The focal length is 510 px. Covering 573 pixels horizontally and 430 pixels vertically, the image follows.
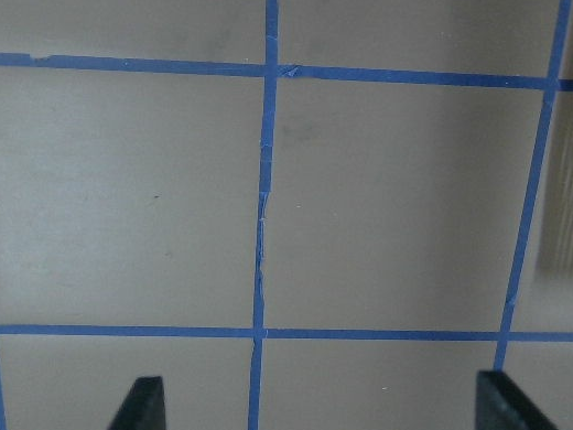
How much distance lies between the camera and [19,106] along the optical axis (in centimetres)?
40.8

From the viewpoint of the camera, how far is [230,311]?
1.565 feet

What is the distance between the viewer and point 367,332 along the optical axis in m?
0.493

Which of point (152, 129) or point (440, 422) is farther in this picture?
point (440, 422)

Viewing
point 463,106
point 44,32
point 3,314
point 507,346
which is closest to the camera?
point 44,32

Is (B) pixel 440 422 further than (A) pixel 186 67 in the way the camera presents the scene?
Yes

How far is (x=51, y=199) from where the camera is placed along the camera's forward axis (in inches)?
17.05

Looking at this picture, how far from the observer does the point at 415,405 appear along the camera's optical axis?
0.522 m

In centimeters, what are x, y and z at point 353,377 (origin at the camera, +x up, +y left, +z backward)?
(-15.9, -6.5, -50.7)

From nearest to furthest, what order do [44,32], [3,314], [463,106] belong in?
[44,32] → [463,106] → [3,314]

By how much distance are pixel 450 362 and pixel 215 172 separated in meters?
0.295

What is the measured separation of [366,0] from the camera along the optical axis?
1.320ft

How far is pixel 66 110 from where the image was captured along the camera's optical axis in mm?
412

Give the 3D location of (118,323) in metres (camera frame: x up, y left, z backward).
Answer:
(-0.100, 0.155, -0.473)

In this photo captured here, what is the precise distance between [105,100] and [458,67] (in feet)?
0.957

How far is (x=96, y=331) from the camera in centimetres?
47.4

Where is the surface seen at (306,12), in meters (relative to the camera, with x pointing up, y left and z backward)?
(0.160, -0.016, -0.402)

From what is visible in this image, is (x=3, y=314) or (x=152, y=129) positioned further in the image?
(x=3, y=314)

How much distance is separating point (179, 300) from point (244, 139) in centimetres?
16.0

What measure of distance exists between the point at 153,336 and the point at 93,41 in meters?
0.265

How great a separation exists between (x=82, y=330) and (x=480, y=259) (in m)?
0.374

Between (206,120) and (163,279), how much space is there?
14.9 centimetres

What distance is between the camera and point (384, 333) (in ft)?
1.624
